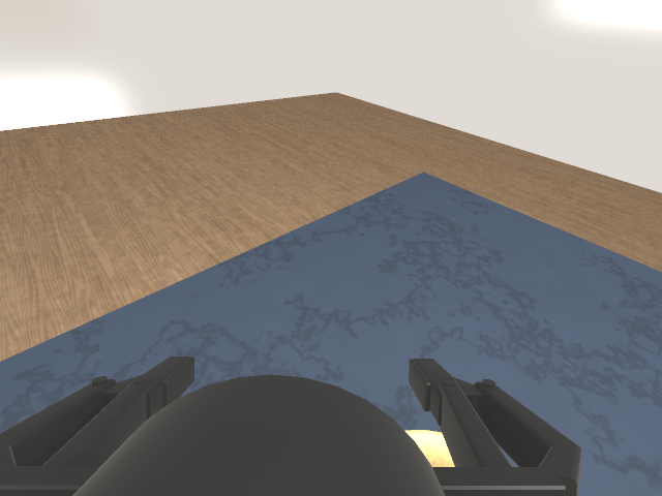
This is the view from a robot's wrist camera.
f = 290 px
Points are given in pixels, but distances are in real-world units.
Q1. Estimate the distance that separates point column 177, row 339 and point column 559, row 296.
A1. about 46.5 centimetres

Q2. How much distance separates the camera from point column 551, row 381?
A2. about 28.9 centimetres

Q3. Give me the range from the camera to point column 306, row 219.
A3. about 216.1 centimetres

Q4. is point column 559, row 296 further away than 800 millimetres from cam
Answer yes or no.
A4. no

